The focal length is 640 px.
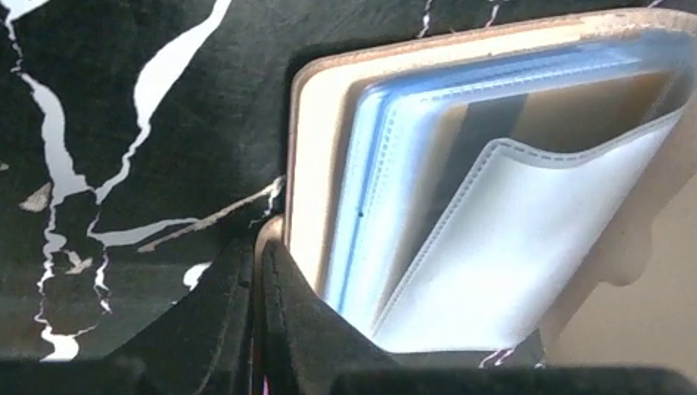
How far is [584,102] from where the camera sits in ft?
0.43

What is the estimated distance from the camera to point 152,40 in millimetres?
97

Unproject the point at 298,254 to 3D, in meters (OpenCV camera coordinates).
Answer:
(-0.011, 0.012, 0.141)

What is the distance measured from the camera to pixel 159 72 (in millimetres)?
103

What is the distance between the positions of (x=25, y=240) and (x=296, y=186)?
2.18 inches

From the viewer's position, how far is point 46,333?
0.479 ft

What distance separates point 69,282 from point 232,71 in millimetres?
64

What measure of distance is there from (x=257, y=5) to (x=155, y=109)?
2.6cm

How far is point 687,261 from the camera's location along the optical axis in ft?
0.47

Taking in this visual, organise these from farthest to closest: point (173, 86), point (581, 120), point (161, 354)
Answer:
1. point (581, 120)
2. point (173, 86)
3. point (161, 354)

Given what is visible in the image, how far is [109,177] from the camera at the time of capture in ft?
0.38

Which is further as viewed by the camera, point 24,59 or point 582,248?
point 582,248

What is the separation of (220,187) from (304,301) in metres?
0.04

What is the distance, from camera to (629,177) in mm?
150

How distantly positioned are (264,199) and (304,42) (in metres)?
0.04

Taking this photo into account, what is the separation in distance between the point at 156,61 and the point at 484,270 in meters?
0.10

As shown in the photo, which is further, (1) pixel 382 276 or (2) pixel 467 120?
(1) pixel 382 276

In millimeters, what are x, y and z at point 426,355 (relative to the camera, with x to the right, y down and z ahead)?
(22, 46, 191)

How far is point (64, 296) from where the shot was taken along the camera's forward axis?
0.14m

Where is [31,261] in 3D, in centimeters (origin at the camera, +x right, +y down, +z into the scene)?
(-6.6, 1.3, 12.5)

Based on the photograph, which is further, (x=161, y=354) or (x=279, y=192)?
(x=279, y=192)

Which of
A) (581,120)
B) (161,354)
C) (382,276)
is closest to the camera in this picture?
(161,354)

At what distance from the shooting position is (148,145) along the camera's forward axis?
11.4 cm
